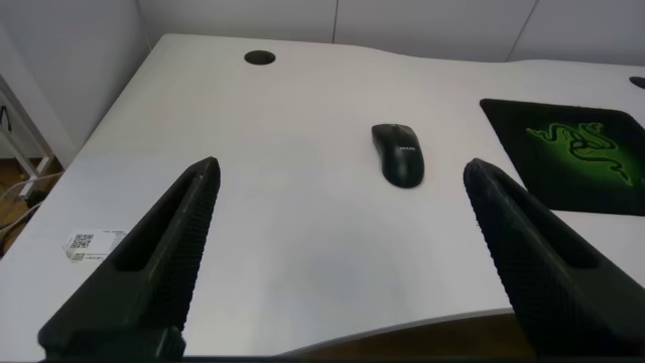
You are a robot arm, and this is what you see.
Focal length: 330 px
- How far into the scene is the small label near (90, 243), counting from the camera? Use centimetres. Number only.
= 32.2
- Edge to edge, how wide is the mouse near (399, 152)? Use centimetres. Number only.
= 5.3
- What's the distance from my viewpoint to the mouse near (399, 152)? Use centimetres. Number only.
= 41.1
